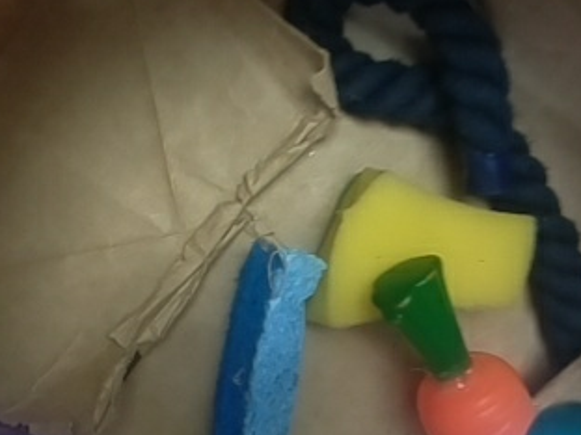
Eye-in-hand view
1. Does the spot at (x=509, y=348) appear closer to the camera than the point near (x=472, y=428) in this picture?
no
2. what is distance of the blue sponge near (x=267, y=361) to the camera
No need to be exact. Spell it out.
sixteen centimetres
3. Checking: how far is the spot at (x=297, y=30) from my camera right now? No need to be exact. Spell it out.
eighteen centimetres
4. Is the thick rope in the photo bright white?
No, the thick rope is dark navy blue.
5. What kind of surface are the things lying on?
They are lying on a plain tan or brown surface that looks like paper.
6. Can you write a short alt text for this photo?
A close view of crumpled brown paper, two sponges, a twisted rope and a shiny green and orange plastic object.
